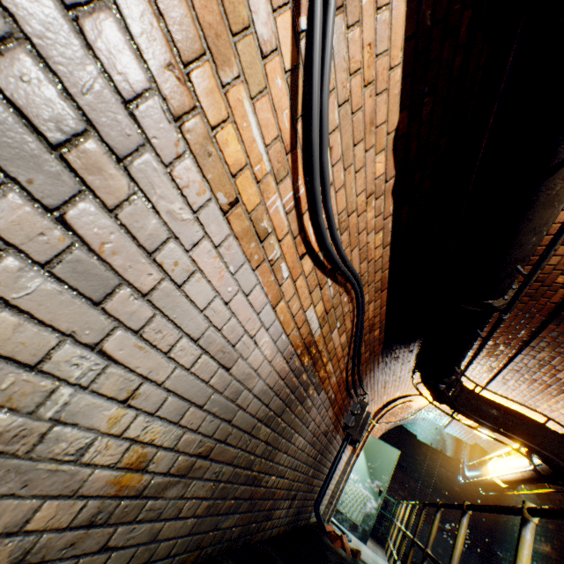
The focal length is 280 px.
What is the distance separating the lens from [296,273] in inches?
59.1

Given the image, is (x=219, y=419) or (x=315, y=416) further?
(x=315, y=416)

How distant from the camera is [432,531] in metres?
3.23

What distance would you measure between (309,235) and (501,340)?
4.64m

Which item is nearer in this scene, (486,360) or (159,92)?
(159,92)

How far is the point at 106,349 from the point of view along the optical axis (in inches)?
30.7

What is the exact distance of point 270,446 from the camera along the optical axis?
6.73 ft

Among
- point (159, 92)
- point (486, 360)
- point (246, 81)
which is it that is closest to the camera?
point (159, 92)

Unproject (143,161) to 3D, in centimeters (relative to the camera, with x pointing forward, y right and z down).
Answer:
(70, -34, -30)

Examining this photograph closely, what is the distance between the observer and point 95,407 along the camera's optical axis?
2.66 feet

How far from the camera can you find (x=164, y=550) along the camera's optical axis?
1.34 m

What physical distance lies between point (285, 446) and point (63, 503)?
1793 mm

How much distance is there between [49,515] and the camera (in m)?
0.80

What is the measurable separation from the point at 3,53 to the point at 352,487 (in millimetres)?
8787

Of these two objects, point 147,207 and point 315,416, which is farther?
point 315,416

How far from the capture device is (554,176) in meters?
1.47

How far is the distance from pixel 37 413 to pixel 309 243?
1.22m

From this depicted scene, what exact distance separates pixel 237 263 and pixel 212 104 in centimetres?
53

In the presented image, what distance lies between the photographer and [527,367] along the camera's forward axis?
454 cm

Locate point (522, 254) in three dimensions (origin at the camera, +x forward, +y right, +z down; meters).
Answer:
(1.94, 1.65, -0.19)

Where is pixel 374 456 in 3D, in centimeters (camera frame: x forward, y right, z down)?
(723, 238, 446)

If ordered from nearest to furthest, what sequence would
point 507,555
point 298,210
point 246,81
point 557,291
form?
point 246,81 → point 298,210 → point 557,291 → point 507,555

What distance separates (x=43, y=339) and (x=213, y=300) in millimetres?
511
